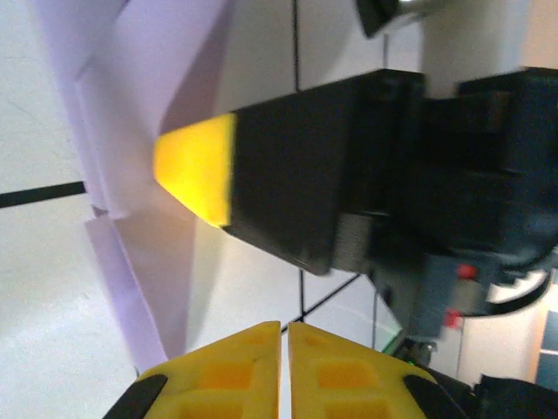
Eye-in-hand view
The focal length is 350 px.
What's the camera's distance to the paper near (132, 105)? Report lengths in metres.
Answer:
about 0.113 m
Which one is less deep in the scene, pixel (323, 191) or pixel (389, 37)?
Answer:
pixel (323, 191)
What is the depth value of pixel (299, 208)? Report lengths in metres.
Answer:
about 0.098 m
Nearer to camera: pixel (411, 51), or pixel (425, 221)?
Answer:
pixel (425, 221)
